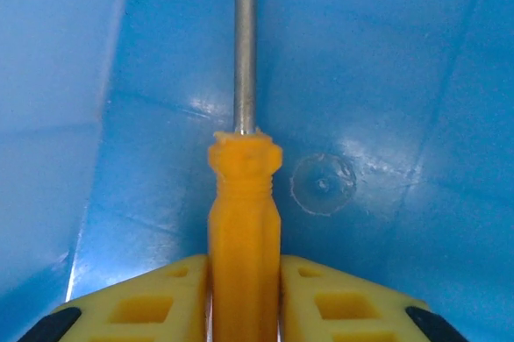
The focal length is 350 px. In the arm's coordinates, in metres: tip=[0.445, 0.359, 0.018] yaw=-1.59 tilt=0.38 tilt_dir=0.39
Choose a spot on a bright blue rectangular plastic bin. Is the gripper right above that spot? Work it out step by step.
Bright blue rectangular plastic bin: pixel (39, 59)
Where the gripper would land: (244, 271)
Error right in the picture ≈ -0.037 m
Error up in the picture ≈ 0.054 m
Picture right, in the arm's axes = (cos(yaw), sin(yaw)) = (cos(-1.59), sin(-1.59)) = (-0.019, -1.000)
Picture up, in the arm's axes = (-sin(yaw), cos(yaw)) = (1.000, -0.019)
Move = error right * picture right + error up * picture up = -0.037 * (-0.019, -1.000) + 0.054 * (1.000, -0.019) = (0.055, 0.036) m
New position = tip + move = (0.445, 0.359) + (0.055, 0.036) = (0.500, 0.395) m
Length of the move = sqrt(0.055^2 + 0.036^2) = 0.066 m
Lined up (within 0.02 m)? 0.066 >= 0.02, so no
